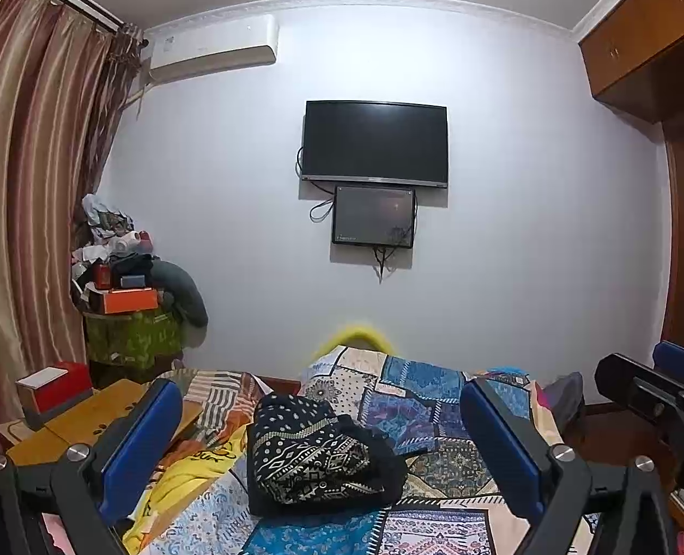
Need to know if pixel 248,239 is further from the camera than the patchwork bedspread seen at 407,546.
yes

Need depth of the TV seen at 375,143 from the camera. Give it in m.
about 1.56m

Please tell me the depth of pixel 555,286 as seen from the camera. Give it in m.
about 1.61m

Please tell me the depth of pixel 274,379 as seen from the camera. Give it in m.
about 1.14m

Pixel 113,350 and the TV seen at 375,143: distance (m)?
about 1.66m

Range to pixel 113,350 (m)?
about 1.34m

